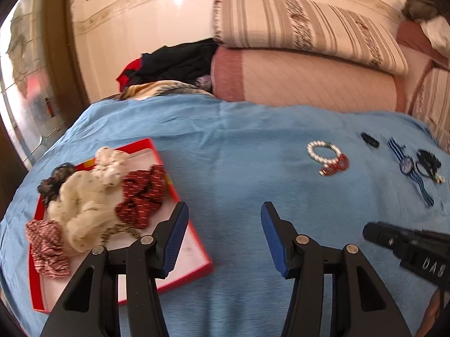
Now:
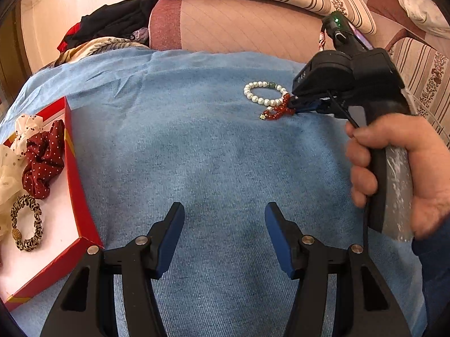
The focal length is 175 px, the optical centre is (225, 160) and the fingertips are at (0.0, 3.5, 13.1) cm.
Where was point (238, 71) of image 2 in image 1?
[302, 132]
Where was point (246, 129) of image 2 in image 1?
[313, 186]
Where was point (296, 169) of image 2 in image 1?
[349, 216]
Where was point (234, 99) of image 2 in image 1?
[301, 158]
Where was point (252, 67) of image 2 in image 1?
[311, 127]
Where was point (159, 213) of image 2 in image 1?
[258, 247]
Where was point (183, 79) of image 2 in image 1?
[259, 138]
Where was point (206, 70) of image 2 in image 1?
[277, 131]
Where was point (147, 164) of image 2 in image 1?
[244, 211]
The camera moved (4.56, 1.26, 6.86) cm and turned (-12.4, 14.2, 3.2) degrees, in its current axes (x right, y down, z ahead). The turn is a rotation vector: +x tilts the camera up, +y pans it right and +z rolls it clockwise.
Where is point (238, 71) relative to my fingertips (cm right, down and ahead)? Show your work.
Same point in image 1: (302, 132)
Lens distortion: too large to triangulate
Depth ≈ 27.3 cm
Right of the camera ≈ 2.3 cm
Down from the camera ≈ -15.3 cm
Offset = (right, down, depth) - fingertips = (2.3, -15.3, 27.3) - (0.0, 3.5, 13.1) = (2.3, -18.8, 14.2) cm
Would the fingertips close on that exact spot? no
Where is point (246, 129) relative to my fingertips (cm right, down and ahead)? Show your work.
Same point in image 1: (313, 186)
Lens distortion: too large to triangulate
Depth ≈ 19.3 cm
Right of the camera = (x - centre x) × depth / focal length = (246 - 225) × 19.3 / 175 = 2.3 cm
Down from the camera = (y - centre y) × depth / focal length = (129 - 160) × 19.3 / 175 = -3.4 cm
Offset = (right, down, depth) - fingertips = (2.3, -3.4, 19.3) - (0.0, 3.5, 13.1) = (2.3, -6.9, 6.2) cm
Would the fingertips close on that exact spot? no
